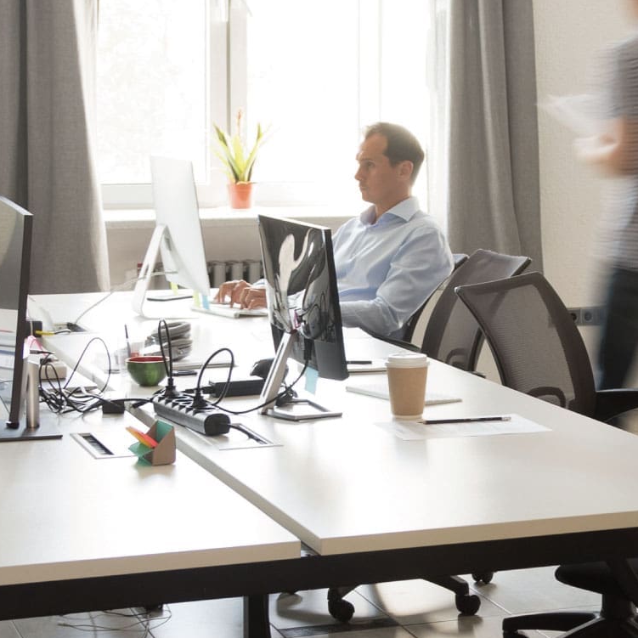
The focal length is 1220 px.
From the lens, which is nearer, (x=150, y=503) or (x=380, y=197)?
(x=150, y=503)

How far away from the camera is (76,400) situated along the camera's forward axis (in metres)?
2.42

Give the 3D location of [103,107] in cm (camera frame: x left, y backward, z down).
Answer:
(87, -489, -85)

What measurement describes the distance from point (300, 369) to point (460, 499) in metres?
1.00

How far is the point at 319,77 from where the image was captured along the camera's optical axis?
521 cm

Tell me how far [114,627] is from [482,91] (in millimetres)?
2781

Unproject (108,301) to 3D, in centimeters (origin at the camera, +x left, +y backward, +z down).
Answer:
(68, -391, -6)

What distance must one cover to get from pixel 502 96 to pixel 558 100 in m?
1.22

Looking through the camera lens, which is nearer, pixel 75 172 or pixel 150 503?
pixel 150 503

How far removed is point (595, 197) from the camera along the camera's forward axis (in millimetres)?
5290

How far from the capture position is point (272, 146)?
17.0 feet

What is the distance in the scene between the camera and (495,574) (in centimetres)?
340

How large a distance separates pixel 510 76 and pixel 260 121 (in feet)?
3.46

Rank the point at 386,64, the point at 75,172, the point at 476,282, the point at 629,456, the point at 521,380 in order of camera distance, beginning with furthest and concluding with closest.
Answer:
1. the point at 386,64
2. the point at 75,172
3. the point at 476,282
4. the point at 521,380
5. the point at 629,456

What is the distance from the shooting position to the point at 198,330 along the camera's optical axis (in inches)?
130

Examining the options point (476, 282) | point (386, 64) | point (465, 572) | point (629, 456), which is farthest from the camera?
point (386, 64)

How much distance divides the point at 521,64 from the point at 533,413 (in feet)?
9.38

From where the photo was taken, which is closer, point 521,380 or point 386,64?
point 521,380

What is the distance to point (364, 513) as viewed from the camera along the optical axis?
1.65m

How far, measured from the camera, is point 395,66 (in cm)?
523

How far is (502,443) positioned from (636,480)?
30cm

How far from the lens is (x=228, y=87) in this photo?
503 centimetres

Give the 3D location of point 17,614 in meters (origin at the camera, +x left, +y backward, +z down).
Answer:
(0.35, -1.41, 0.34)
